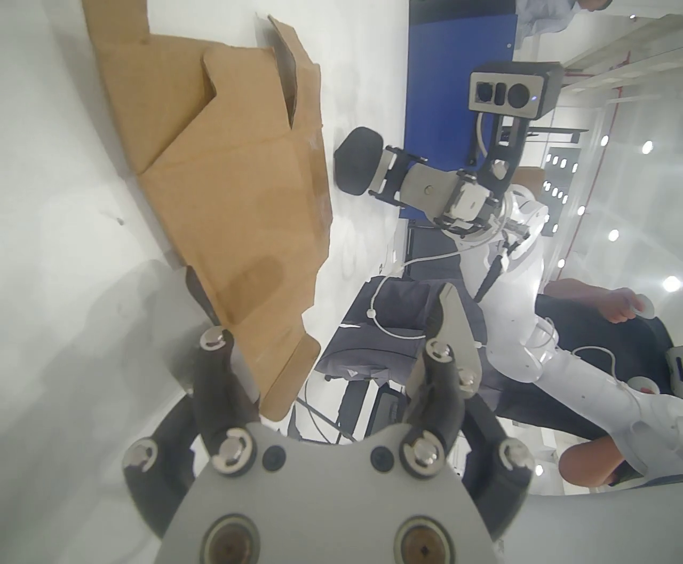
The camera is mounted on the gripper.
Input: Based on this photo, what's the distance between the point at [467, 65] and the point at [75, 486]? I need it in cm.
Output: approx. 70.9 centimetres
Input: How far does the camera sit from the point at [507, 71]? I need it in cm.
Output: approx. 18.4 centimetres
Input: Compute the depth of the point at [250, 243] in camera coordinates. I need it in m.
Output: approx. 0.138 metres
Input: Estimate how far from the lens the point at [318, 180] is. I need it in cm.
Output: approx. 19.7 centimetres
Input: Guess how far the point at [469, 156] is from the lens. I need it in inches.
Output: approx. 20.9 inches
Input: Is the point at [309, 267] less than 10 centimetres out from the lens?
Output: no
